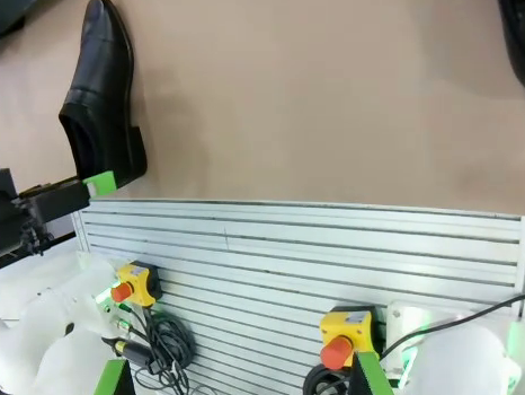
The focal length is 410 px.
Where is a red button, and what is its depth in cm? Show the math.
Position in the image: (339, 350)
Edge pixels: (325, 365), (349, 341)
Span in pixels = √((349 − 325)² + (365 − 341)²) = 34 px
True span ≈ 4.8 cm
Depth = focal length × true span / span in pixels = 410 × 4.8 / 34 = 57.9 cm
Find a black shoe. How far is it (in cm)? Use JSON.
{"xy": [104, 139], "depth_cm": 49.2}
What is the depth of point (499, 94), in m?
0.281
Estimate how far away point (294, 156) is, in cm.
42.8
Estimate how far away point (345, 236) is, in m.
0.579
